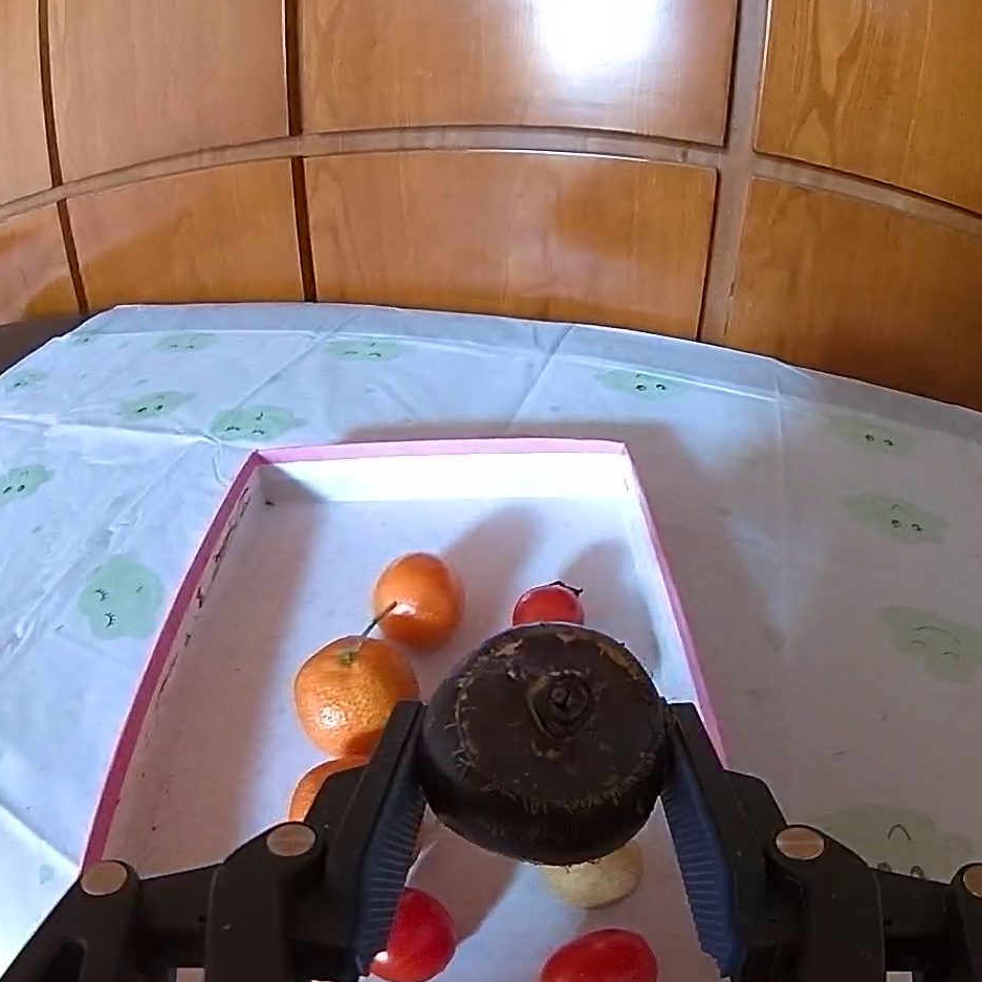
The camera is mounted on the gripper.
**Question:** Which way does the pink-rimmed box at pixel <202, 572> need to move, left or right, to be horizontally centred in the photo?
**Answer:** Right.

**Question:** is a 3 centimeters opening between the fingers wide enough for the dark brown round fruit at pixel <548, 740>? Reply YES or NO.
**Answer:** NO.

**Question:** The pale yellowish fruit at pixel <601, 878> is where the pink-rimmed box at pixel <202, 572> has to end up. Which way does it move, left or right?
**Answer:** Right.

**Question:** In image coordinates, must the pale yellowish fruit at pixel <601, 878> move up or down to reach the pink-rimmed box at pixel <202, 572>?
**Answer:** Up.

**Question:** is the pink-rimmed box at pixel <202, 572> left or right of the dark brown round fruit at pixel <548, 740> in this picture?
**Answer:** Left.

